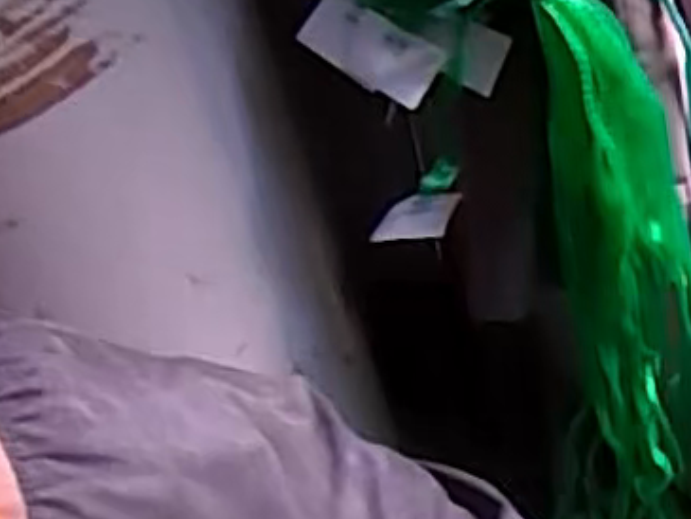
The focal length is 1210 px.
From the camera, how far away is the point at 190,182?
82.4cm

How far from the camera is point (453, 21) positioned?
2.376ft

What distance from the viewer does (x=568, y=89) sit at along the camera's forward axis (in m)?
0.71

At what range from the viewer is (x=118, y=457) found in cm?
32.5

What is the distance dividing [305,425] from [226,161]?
45.1 cm

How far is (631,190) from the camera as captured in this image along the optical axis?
2.463 ft

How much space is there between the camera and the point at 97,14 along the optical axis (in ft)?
2.39

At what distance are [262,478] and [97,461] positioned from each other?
2.89 inches

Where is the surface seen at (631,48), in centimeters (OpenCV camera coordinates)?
(17.1, -12.7, 70.9)

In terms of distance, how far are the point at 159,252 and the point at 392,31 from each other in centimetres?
21.2

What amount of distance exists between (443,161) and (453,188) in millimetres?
19

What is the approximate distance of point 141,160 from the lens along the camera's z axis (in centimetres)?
79.3

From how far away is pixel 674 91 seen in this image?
0.74m

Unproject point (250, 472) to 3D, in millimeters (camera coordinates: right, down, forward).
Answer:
(-26, 63, 376)

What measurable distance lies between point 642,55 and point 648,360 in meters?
0.23

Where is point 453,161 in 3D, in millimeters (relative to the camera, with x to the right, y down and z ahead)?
(70, -63, 785)

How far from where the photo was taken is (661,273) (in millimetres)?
803
